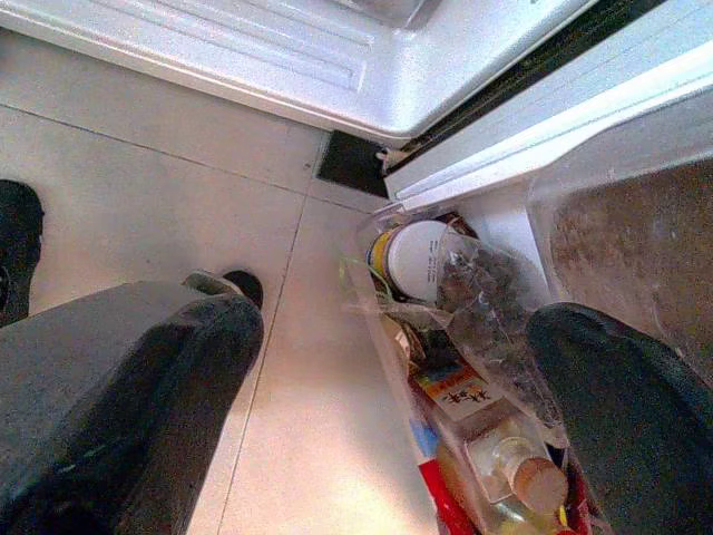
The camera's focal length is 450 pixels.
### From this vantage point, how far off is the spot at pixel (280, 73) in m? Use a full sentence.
Looking through the camera, the spot at pixel (280, 73) is about 0.490 meters away.

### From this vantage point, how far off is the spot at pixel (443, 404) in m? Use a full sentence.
Looking through the camera, the spot at pixel (443, 404) is about 0.374 meters away.

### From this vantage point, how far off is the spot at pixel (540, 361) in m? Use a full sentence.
Looking through the camera, the spot at pixel (540, 361) is about 0.102 meters away.

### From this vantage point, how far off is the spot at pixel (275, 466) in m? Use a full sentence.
Looking through the camera, the spot at pixel (275, 466) is about 0.623 meters away.

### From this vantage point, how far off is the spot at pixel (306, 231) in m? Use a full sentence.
Looking through the camera, the spot at pixel (306, 231) is about 0.612 meters away.

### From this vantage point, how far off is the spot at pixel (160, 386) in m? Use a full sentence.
Looking through the camera, the spot at pixel (160, 386) is about 0.066 meters away.

